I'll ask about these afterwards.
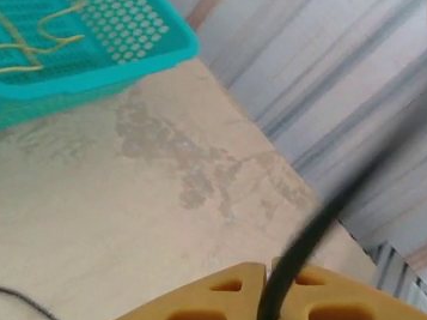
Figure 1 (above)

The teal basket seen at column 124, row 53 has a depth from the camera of 0.55 m.
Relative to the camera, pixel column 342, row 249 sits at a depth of 0.65 m.
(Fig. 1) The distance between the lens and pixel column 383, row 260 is 0.69 m.
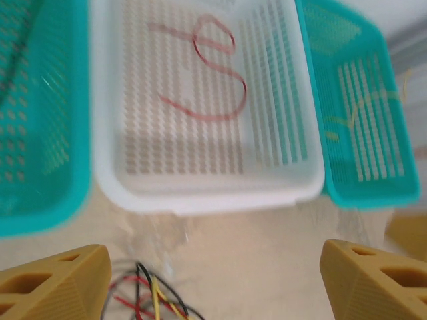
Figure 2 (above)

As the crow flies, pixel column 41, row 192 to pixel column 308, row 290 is 0.40 m.
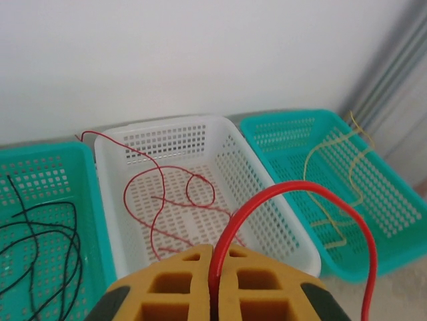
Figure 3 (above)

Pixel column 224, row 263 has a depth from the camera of 0.07 m.
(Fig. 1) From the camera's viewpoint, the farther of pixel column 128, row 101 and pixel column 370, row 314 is pixel column 128, row 101.
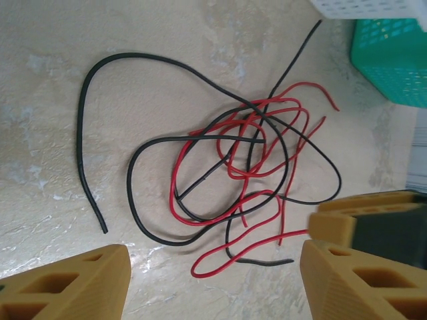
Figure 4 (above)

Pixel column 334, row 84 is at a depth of 0.35 m.
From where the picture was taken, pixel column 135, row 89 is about 0.18 m away.
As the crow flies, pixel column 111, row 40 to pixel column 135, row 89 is 0.03 m.
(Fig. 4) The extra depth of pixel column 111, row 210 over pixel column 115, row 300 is 0.09 m.
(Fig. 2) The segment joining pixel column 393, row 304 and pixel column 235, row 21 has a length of 0.45 m.
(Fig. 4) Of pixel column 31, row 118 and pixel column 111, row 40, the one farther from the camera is pixel column 111, row 40.
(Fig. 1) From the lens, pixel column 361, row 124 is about 0.68 m away.
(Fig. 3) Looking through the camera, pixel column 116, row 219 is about 0.36 m away.
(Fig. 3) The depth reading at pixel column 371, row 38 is 0.66 m.
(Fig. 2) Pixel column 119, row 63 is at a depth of 0.31 m.
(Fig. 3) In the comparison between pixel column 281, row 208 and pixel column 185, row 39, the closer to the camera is pixel column 281, row 208.
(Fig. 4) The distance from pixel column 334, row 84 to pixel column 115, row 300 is 0.36 m.
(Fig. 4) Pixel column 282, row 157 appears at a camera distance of 0.29 m.
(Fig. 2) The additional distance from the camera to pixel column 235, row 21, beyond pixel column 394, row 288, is 0.36 m.
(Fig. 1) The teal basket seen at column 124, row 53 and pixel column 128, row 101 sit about 0.06 m from each other.
